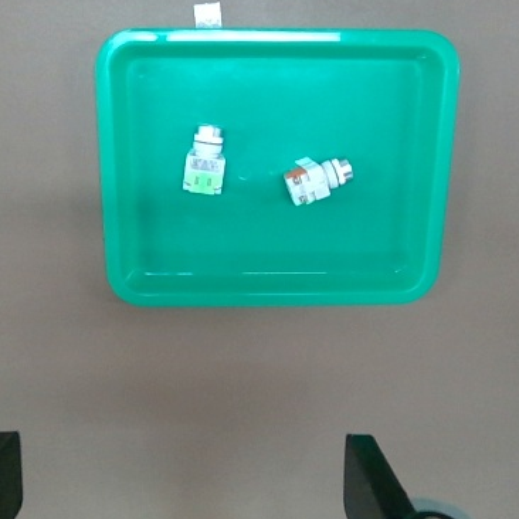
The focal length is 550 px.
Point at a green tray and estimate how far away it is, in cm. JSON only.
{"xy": [365, 97], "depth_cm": 53.1}
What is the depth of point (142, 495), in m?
0.639
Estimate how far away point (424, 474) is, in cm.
64.3
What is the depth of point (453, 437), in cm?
63.2
